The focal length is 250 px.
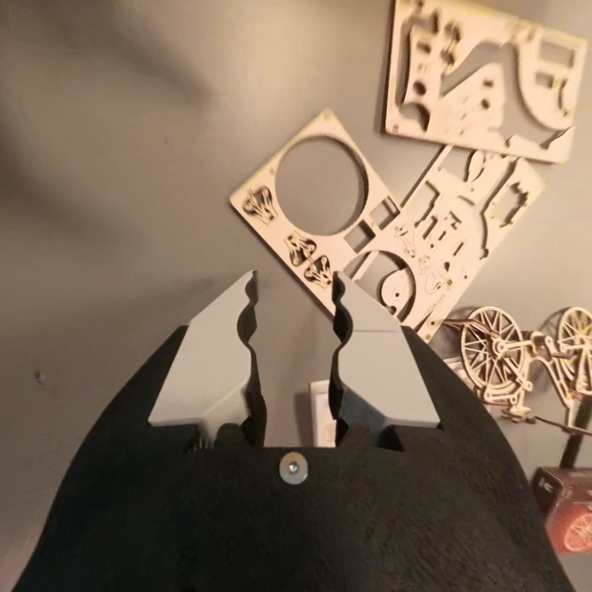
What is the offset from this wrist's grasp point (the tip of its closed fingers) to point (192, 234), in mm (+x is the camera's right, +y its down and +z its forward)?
(-68, -27, 11)

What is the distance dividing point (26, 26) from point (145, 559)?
0.237 m

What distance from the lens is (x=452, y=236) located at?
20.0cm

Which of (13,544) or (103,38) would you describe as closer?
(103,38)

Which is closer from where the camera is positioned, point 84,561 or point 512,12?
point 84,561

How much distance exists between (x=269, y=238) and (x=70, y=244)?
0.395ft

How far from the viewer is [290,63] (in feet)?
0.523

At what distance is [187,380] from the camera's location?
73 millimetres

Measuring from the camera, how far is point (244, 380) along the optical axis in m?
0.073

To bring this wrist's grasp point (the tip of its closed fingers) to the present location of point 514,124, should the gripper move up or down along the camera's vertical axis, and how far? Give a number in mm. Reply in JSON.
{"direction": "up", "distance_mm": 123}

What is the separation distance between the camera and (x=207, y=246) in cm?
16.7

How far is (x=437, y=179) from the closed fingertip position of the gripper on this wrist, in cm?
13.7

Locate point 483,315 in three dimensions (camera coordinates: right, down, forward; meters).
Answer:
(0.155, 0.017, 0.206)

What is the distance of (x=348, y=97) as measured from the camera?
0.170 metres

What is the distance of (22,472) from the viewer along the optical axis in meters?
0.167

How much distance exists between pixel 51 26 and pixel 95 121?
0.155 feet

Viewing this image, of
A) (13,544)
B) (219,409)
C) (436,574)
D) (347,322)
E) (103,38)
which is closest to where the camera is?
(436,574)

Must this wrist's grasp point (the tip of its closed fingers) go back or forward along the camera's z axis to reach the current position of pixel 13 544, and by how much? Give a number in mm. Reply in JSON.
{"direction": "forward", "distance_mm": 20}

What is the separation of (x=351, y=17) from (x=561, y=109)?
0.612ft

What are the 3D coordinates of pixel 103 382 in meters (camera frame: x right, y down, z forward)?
(-0.130, 0.058, 0.167)

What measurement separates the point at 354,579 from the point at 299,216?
0.171 m

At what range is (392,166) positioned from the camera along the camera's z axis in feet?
0.603

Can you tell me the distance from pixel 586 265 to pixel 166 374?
0.360 meters

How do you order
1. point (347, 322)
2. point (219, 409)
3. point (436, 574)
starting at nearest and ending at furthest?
point (436, 574) < point (219, 409) < point (347, 322)

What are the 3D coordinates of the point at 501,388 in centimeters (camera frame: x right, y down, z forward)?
(16.7, 7.5, 20.2)

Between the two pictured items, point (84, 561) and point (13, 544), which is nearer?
point (84, 561)

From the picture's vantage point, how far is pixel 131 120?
0.147 meters
